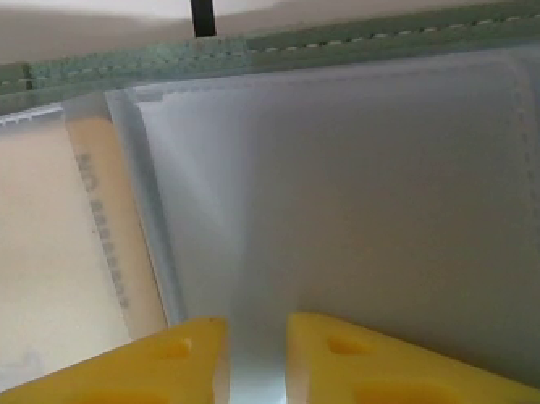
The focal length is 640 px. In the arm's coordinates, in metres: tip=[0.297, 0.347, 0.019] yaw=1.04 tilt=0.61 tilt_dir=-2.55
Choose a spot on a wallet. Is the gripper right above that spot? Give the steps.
Wallet: pixel (514, 186)
Where the gripper would land: (261, 347)
Offset right in the image ≈ 0.033 m
Offset up in the image ≈ 0.031 m
Image right, in the arm's axes = (cos(yaw), sin(yaw)) = (cos(1.04), sin(1.04)) = (0.506, 0.862)
Image up, in the arm's axes = (-sin(yaw), cos(yaw)) = (-0.862, 0.506)
Move = offset right × image right + offset up × image up = 0.033 × (0.506, 0.862) + 0.031 × (-0.862, 0.506) = (-0.010, 0.044) m
Target = tip + move = (0.297, 0.347) + (-0.010, 0.044) = (0.287, 0.391) m
Length of the move = √((-0.010)² + 0.044²) = 0.045 m
Lined up (within 0.02 m)? 0.045 ≥ 0.02, so no
